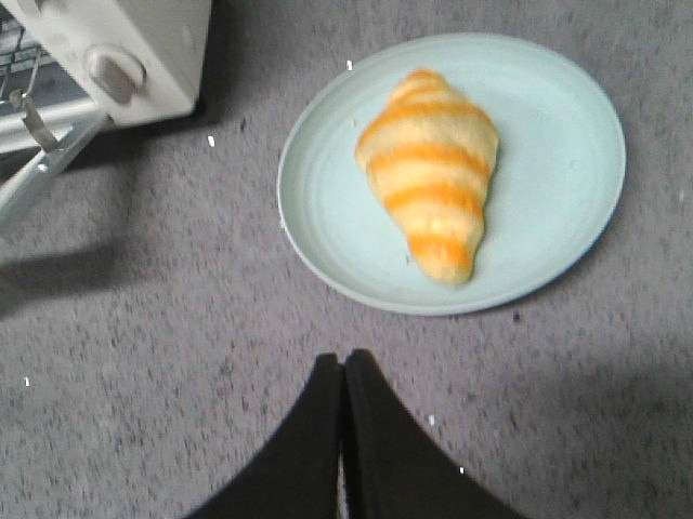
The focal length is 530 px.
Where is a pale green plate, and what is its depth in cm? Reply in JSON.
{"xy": [557, 184], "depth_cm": 31.0}
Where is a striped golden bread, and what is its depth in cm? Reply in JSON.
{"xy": [427, 151], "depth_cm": 29.3}
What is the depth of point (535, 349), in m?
0.27
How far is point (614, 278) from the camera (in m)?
0.28
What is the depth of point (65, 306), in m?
0.37
